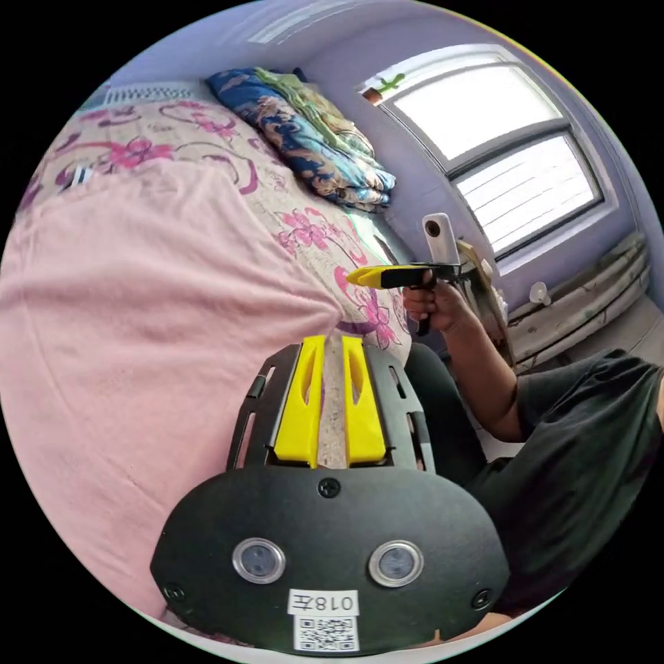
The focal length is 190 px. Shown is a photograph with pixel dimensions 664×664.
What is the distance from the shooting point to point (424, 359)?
422 millimetres

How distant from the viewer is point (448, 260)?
25.8cm

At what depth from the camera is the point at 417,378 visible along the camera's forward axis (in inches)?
15.44

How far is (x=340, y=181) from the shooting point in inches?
18.95

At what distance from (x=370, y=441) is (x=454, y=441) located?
36.2 cm

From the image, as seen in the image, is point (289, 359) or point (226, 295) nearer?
point (289, 359)

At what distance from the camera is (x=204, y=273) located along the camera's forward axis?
6.38 inches

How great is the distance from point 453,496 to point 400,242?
1233 mm

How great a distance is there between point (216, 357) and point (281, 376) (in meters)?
0.103

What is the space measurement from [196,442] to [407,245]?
1.328m

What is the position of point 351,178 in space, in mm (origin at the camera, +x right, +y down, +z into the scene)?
(57, -520, 506)

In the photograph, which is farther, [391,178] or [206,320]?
[391,178]

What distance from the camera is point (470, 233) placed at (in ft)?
3.079

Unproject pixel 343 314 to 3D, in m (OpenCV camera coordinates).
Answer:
(0.014, -0.037, 0.296)

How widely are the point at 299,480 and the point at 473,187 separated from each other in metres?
1.699

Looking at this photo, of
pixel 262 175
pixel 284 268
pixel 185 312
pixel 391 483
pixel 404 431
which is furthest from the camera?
pixel 262 175

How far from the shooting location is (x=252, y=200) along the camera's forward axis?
0.278 m

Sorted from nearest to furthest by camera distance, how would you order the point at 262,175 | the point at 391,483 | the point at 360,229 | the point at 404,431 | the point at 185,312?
1. the point at 391,483
2. the point at 404,431
3. the point at 185,312
4. the point at 262,175
5. the point at 360,229

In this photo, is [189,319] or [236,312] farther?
[236,312]

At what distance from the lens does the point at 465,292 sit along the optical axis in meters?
0.742

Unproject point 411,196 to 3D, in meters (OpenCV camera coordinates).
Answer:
(0.462, -0.849, 0.936)

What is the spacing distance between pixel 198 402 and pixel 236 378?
0.040m

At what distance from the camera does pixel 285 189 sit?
391 mm
